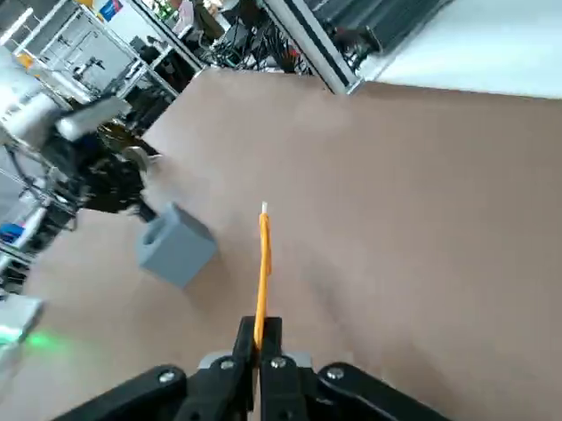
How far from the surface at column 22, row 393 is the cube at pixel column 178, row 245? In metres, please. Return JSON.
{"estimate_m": 0.56}

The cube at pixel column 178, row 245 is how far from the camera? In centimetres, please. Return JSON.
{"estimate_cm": 50}

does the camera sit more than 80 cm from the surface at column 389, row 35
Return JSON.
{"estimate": false}

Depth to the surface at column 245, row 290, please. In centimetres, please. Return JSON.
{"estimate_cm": 43}

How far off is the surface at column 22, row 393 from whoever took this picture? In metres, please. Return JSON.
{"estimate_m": 0.72}

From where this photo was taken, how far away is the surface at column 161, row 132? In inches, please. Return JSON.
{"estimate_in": 52}

